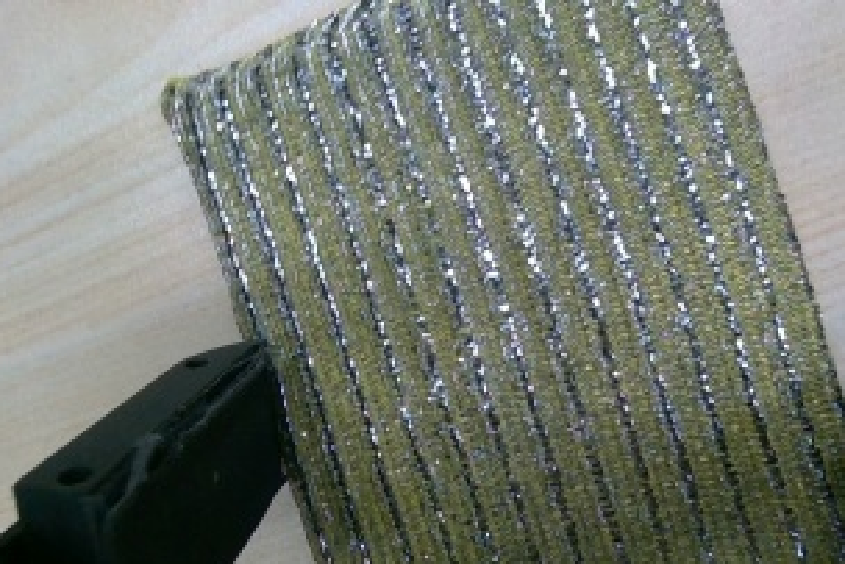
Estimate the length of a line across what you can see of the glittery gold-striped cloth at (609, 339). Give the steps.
True size: about 8.2 cm
Edges: (294, 445), (803, 275)
Size in pixels = sqrt((803 - 294)^2 + (445 - 275)^2) = 537 px
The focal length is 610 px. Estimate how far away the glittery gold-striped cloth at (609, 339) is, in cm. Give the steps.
Depth = focal length * true size / size in pixels = 610 * 8.2 / 537 = 9.3 cm
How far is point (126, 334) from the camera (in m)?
0.12
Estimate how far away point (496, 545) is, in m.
0.09
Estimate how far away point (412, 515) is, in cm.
9.4
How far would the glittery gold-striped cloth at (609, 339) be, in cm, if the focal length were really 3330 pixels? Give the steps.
Depth = focal length * true size / size in pixels = 3330 * 8.2 / 537 = 50.8 cm
